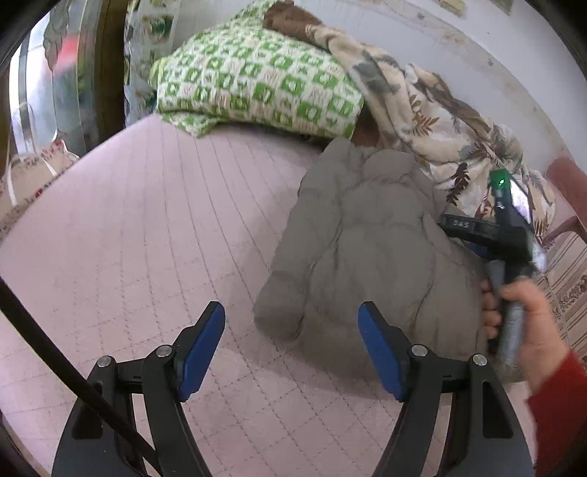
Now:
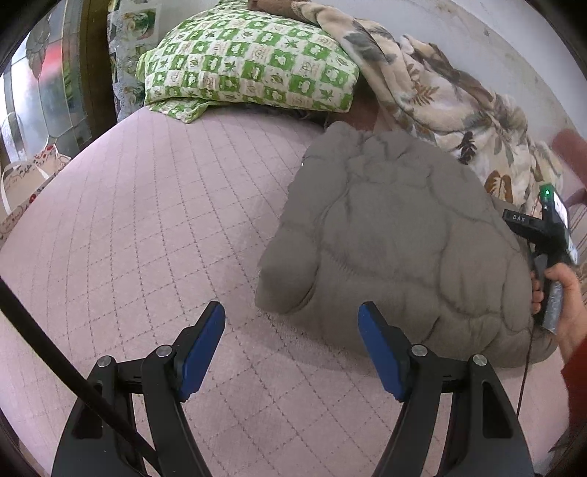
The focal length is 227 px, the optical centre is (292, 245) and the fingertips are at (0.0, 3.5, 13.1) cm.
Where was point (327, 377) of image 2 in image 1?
[316, 385]
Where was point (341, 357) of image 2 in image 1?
[328, 370]
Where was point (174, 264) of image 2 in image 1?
[183, 276]
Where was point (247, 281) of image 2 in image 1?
[249, 297]
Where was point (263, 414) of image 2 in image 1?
[260, 415]
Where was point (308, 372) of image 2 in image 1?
[300, 380]
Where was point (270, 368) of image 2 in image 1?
[267, 375]
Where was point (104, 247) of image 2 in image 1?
[113, 253]
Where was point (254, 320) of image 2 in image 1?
[253, 333]
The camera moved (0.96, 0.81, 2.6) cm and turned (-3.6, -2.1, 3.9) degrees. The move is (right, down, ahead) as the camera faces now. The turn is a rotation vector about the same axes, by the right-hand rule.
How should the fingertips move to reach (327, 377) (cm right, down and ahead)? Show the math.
Match in image 1: (316, 385)
Lens distortion: too large to triangulate
Depth by eye ≈ 17.0 cm
Right of the camera ≈ 3.0 cm
Down from the camera ≈ 11.3 cm
Offset = (right, down, depth) - fingertips = (3.0, 11.3, 17.0) - (0.0, 3.5, 13.1) = (3.0, 7.8, 3.9) cm
Between the fingers? no
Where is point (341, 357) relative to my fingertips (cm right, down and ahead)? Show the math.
Match in image 1: (328, 370)
Lens distortion: too large to triangulate
Depth by eye ≈ 18.3 cm
Right of the camera ≈ 4.4 cm
Down from the camera ≈ 10.1 cm
Offset = (right, down, depth) - fingertips = (4.4, 10.1, 18.3) - (0.0, 3.5, 13.1) = (4.4, 6.6, 5.2) cm
Between the fingers? no
